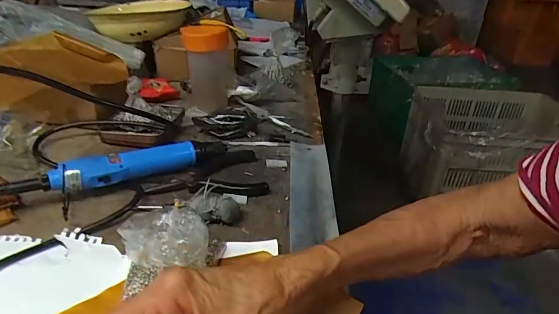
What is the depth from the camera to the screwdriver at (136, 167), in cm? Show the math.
Edge pixels: (48, 178), (226, 148)
True size across the line of sight ~ 21.9 cm
Size in the image = sqrt((226 - 48)**2 + (178 - 148)**2) = 181 px
Focal length ~ 380 px
Depth = focal length * true size / size in the image = 380 * 21.9 / 181 = 46.0 cm
